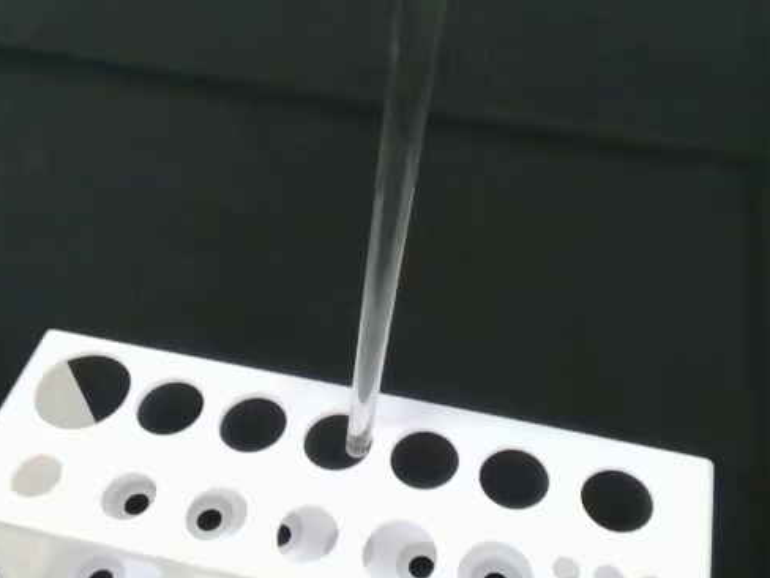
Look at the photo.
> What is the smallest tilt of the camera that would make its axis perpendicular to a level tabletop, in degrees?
Approximately 39 deg
